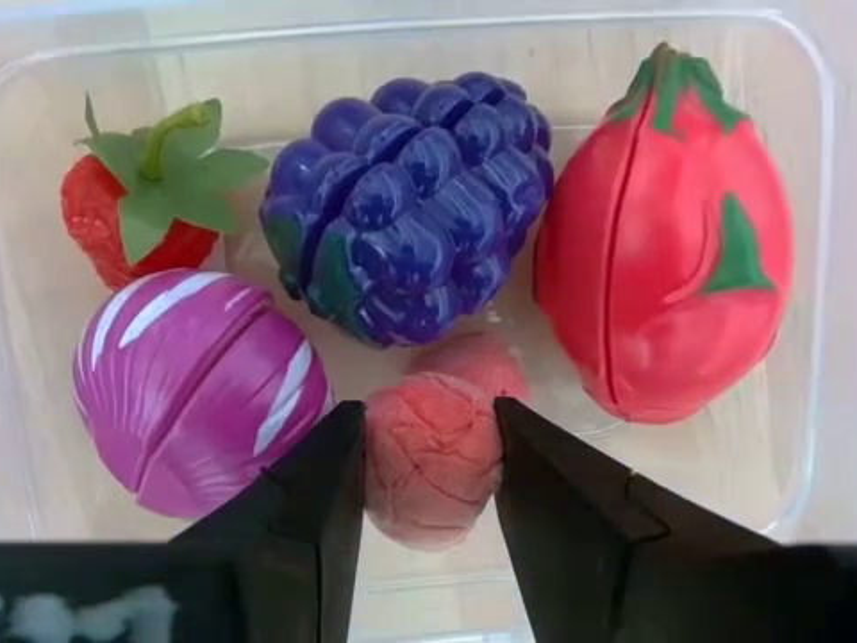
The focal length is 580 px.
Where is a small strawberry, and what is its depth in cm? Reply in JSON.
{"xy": [147, 213], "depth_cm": 10.6}
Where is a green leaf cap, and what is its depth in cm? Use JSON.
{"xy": [175, 175], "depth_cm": 10.7}
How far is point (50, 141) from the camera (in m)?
0.14
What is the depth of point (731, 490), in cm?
15.9
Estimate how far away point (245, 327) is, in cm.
10.2
